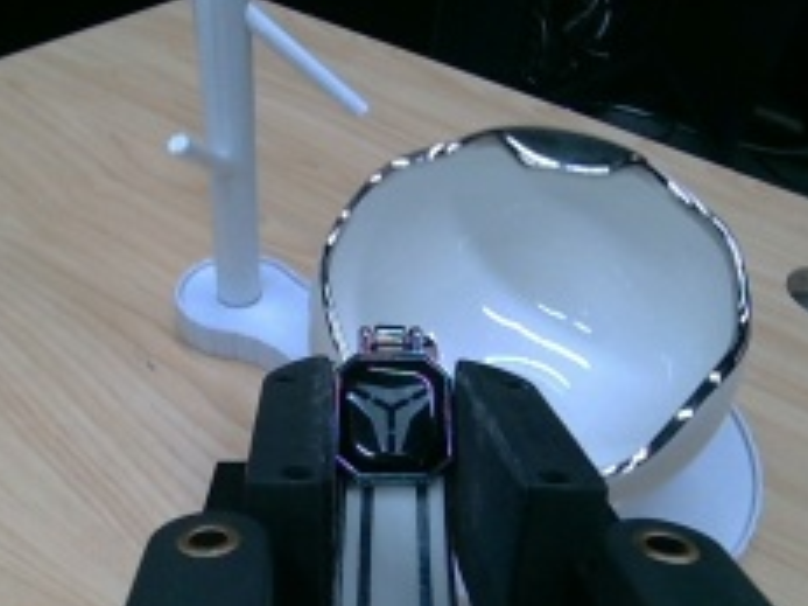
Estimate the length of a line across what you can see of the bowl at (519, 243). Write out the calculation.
Physical size ~ 12.8 cm
Edge pixels: (358, 193), (735, 384)
Size in pixels = sqrt((735 - 358)**2 + (384 - 193)**2) = 423 px
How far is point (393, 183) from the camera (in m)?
0.253
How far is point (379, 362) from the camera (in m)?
0.116
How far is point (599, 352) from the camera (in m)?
0.275
